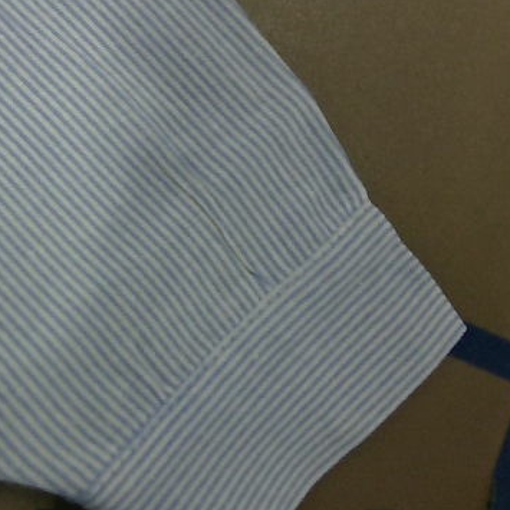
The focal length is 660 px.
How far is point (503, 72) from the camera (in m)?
0.19
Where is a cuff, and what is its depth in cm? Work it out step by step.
Position in the image: (351, 334)
Edges: (220, 347), (337, 460)
Span in pixels = √((337 − 220)² + (460 − 347)²) = 163 px
Physical span ≈ 4.1 cm
Distance = focal length × physical span ÷ span in pixels = 660 × 4.1 ÷ 163 = 16.6 cm
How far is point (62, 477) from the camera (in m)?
0.16
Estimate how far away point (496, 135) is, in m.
0.18
